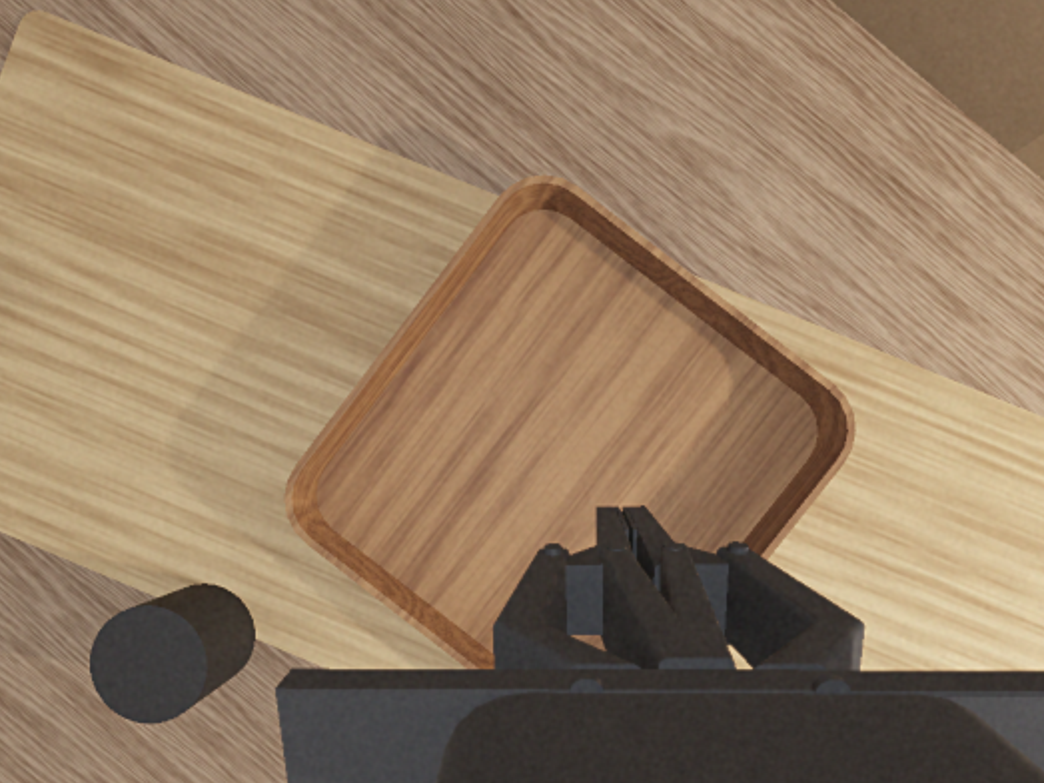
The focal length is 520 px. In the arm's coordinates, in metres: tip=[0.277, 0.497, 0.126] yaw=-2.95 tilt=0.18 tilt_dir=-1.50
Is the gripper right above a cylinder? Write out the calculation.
Cylinder: at (170, 652)
Going straight down, the gripper lands at: (591, 501)
Gap right in the picture ≈ -0.201 m
Gap up in the picture ≈ -0.064 m
Picture right, in the arm's axes = (cos(yaw), sin(yaw)) = (cos(-2.95), sin(-2.95)) = (-0.982, -0.190)
Picture up, in the arm's axes = (-sin(yaw), cos(yaw)) = (0.190, -0.982)
Move = gap right * picture right + gap up * picture up = -0.201 * (-0.982, -0.190) + (-0.064) * (0.190, -0.982) = (0.185, 0.101) m
Target = tip + move = (0.277, 0.497) + (0.185, 0.101) = (0.462, 0.598) m
Distance to move = sqrt(0.185^2 + 0.101^2) = 0.211 m
Lined up (within 0.02 m)? 0.211 >= 0.02, so no
